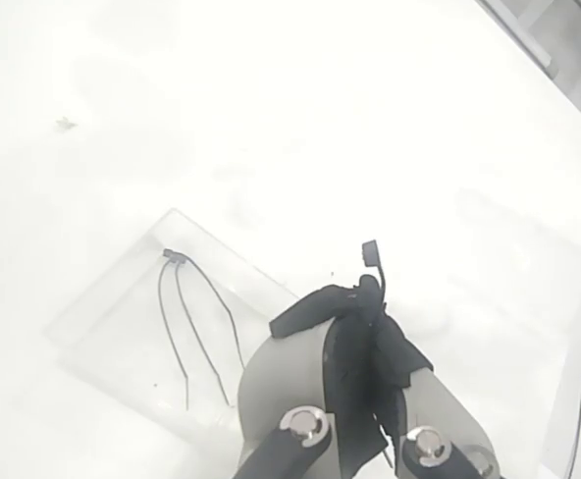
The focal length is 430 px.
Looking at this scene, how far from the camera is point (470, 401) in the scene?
308mm

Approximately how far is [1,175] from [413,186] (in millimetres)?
287

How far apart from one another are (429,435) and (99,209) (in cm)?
26.5

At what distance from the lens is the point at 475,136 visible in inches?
18.17

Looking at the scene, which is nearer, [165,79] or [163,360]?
[163,360]

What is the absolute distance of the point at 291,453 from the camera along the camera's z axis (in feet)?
0.246

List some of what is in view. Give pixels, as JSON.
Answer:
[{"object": "clear plastic tray", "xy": [107, 327]}]

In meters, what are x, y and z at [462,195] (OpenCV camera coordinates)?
(0.168, -0.041, 0.414)

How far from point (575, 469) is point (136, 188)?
139.9 cm

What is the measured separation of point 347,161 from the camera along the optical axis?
0.385m

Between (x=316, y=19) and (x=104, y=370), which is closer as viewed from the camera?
(x=104, y=370)

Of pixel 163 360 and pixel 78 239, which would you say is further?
pixel 78 239

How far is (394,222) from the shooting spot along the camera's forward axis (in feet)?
1.215

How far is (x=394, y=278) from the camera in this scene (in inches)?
13.48

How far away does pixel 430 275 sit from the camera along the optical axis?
14.00 inches

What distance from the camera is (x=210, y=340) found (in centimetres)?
27.6

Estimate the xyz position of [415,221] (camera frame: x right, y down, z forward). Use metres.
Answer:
(0.111, -0.014, 0.378)

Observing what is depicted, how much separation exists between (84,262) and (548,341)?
0.372 m
